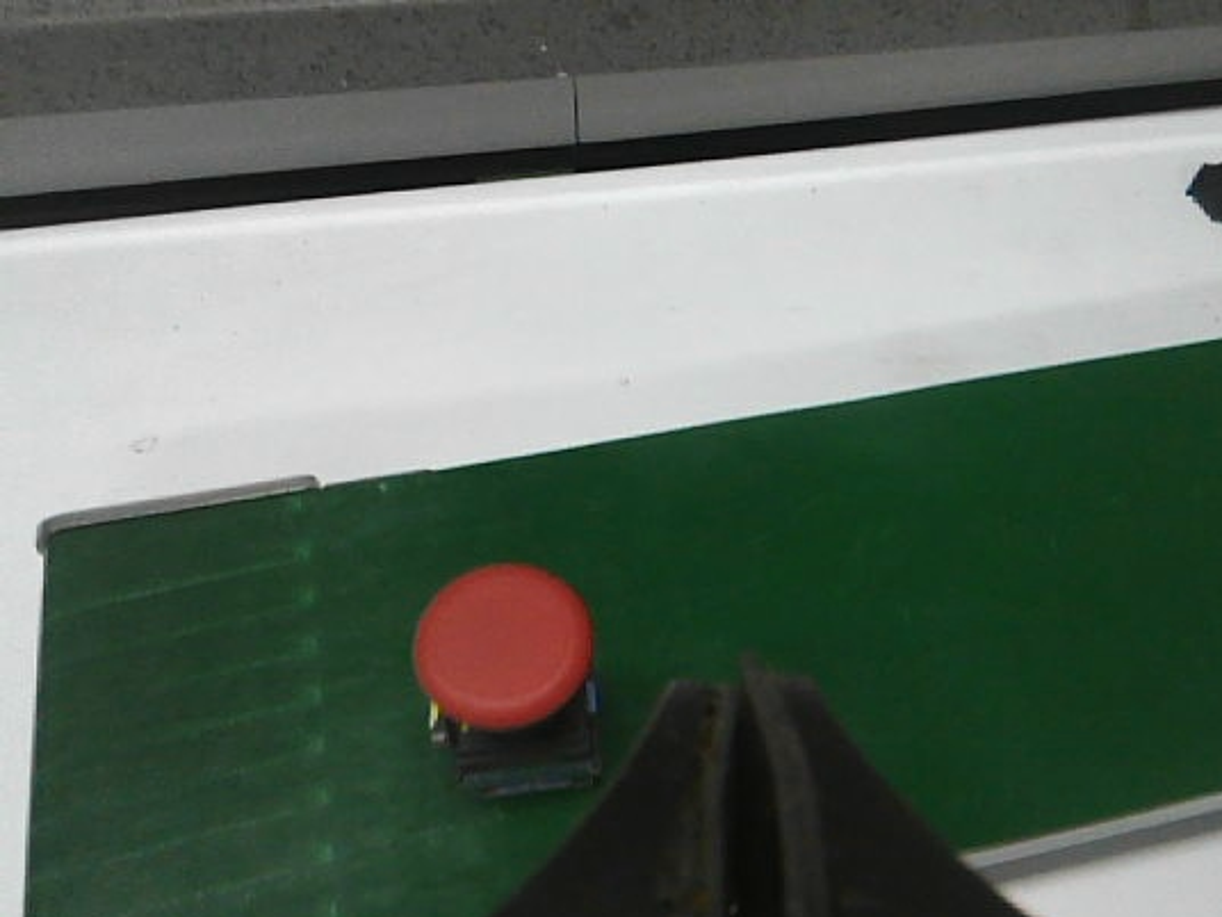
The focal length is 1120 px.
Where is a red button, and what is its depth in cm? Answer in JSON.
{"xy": [504, 637], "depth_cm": 25.0}
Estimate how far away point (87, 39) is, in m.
0.400
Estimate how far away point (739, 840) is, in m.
0.110
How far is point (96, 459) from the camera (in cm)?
41.5
